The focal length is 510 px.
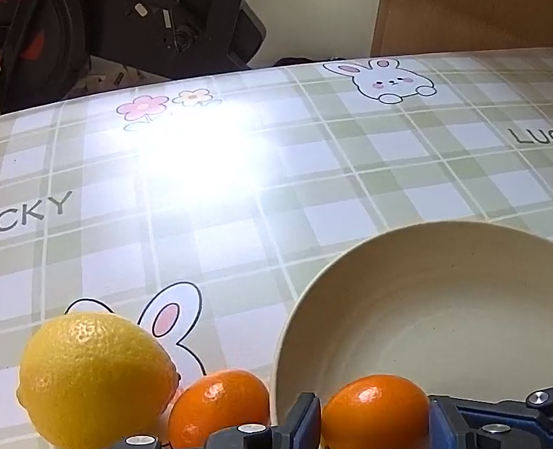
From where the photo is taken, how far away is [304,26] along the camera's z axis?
126.3 cm

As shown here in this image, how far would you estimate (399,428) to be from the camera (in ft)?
0.471

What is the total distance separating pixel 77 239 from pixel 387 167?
202 mm

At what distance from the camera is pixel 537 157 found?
0.346 metres

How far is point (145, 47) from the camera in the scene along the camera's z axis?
104.9cm

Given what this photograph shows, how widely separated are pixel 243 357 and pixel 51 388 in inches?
3.70

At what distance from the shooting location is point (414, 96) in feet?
1.314

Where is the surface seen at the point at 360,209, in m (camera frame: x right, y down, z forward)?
(0.050, -0.009, 0.300)

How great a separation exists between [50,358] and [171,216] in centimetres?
14.0

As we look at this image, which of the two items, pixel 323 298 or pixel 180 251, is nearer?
pixel 323 298

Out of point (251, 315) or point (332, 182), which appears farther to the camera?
point (332, 182)

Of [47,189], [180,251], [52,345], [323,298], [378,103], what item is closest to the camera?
[52,345]

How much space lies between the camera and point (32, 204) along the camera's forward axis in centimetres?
30.7

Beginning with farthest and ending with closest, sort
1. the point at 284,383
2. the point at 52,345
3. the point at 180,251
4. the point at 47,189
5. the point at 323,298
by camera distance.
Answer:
the point at 47,189 > the point at 180,251 > the point at 323,298 > the point at 284,383 > the point at 52,345

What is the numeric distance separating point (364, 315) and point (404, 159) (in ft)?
0.469

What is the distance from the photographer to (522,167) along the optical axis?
336mm

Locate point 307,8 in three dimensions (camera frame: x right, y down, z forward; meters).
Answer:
(0.059, -0.563, 1.238)

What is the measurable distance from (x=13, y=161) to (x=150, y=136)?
0.107 m

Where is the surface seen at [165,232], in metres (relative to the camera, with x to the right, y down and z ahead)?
(-0.064, 0.004, 0.288)

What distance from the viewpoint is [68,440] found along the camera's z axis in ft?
0.560

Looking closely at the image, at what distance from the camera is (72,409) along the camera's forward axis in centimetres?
16.6

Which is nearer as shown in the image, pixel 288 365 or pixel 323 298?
pixel 288 365

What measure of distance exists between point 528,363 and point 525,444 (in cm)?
15.2
